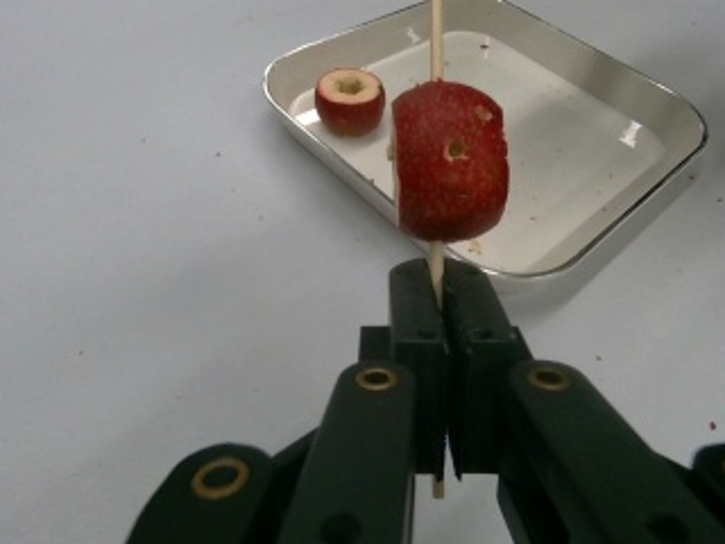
Q: Depth reading at the point at (644, 363), in meters? Digits only.
A: 0.154
Q: Can you tell how far the point at (166, 386) is from the camera, in meters? Digits only.
A: 0.144
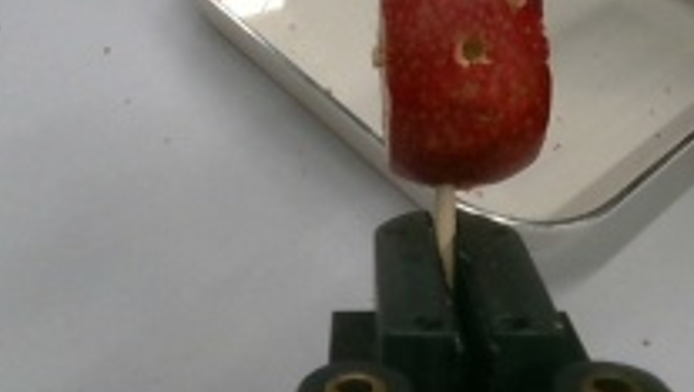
Q: Depth reading at the point at (410, 92), in meters? Digits only.
A: 0.085
Q: Can you tell how far the thin wooden skewer located at (444, 229) is from the camera, in meters? Digits only.
A: 0.094
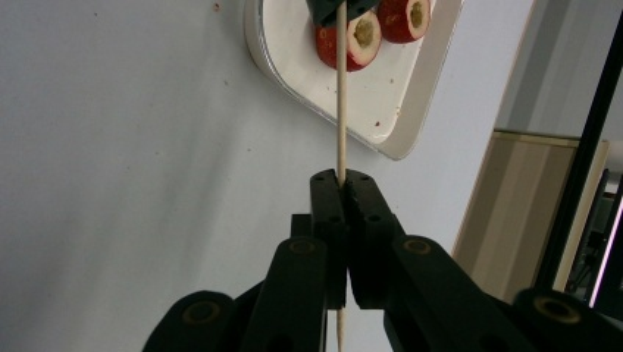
Q: Depth reading at the point at (97, 338), in meters? Digits only.
A: 0.110
Q: Can you tell how far the point at (569, 187) is from the camera, in meters? Digits only.
A: 1.094
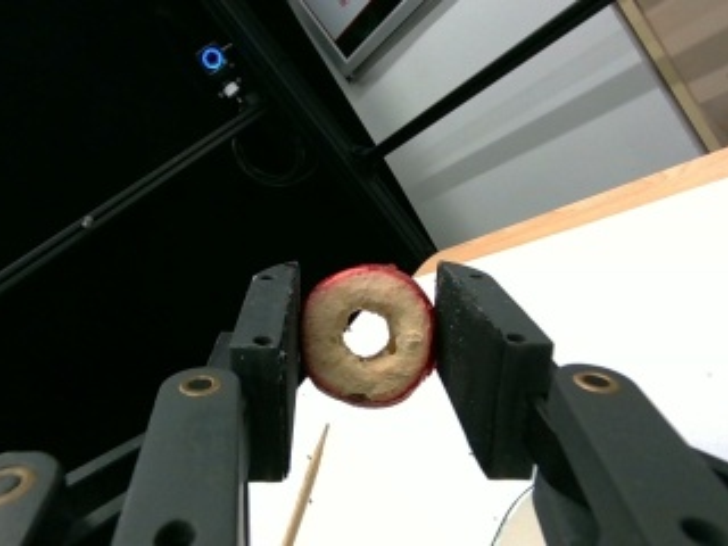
Q: Depth reading at the point at (704, 394), in meters? Digits only.
A: 0.212
Q: Can you tell how far the point at (701, 174) is from the camera, in meters? Digits only.
A: 0.385
